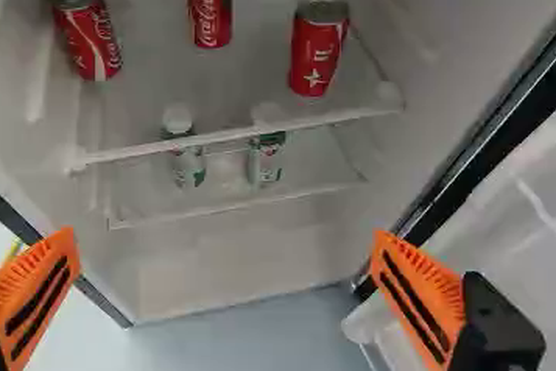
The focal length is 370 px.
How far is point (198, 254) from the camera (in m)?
0.730
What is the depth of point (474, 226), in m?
0.295
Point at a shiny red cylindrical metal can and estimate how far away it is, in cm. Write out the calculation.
Location: (323, 17)
Endpoints: (291, 43), (339, 48)
Size in the image = √((339 − 291)² + (48 − 43)²) = 48 px
True size ≈ 5.1 cm
Depth = focal length × true size / size in the image = 370 × 5.1 / 48 = 39.3 cm
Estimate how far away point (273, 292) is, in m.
0.687
